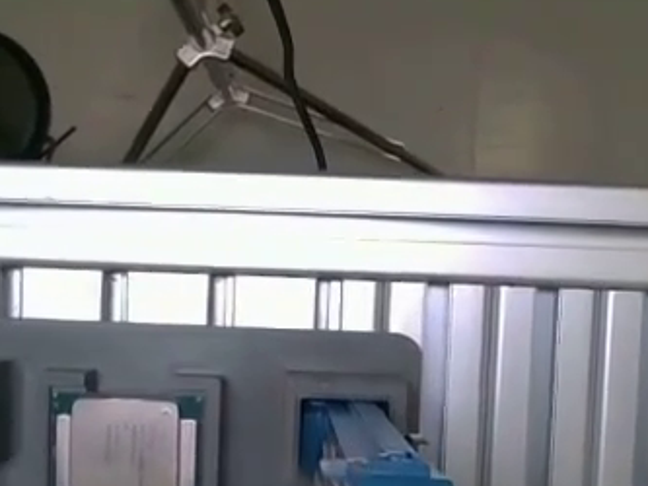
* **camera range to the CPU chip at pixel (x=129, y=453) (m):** 0.257
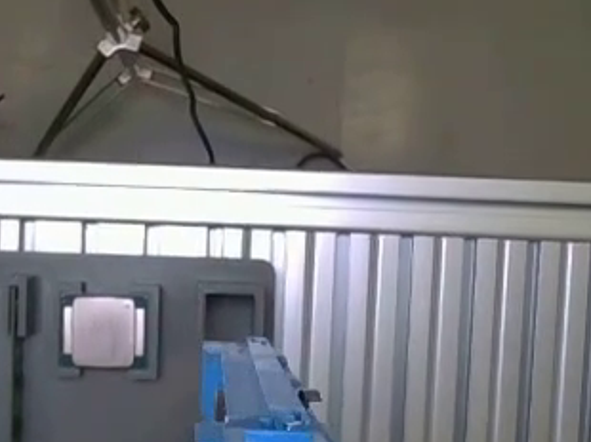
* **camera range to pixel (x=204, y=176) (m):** 0.474
